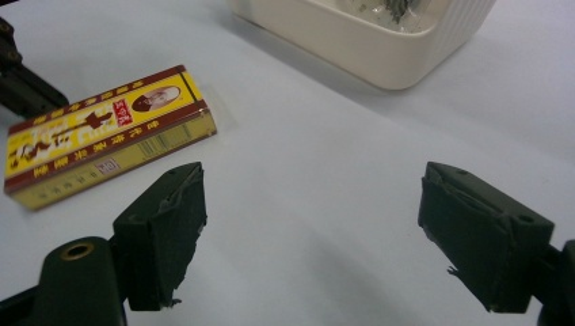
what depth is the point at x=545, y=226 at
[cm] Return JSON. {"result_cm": 6}
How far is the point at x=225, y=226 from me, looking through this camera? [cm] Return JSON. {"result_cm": 16}
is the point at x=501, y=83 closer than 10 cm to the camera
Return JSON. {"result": false}
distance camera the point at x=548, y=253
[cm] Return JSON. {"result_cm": 6}
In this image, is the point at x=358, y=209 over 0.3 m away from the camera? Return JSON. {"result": false}
